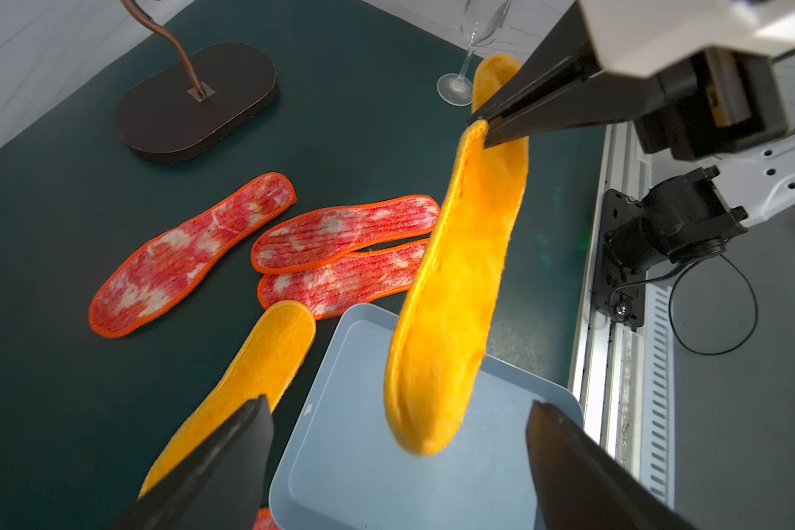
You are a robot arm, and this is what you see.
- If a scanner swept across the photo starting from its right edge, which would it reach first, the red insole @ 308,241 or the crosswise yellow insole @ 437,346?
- the crosswise yellow insole
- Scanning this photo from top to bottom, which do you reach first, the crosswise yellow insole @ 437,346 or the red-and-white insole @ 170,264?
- the red-and-white insole
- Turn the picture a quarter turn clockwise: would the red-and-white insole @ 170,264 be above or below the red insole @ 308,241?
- above
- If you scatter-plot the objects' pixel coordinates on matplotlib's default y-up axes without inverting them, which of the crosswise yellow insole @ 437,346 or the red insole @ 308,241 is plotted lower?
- the red insole
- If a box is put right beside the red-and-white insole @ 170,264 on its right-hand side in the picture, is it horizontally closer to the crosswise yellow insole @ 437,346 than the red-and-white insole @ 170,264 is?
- yes
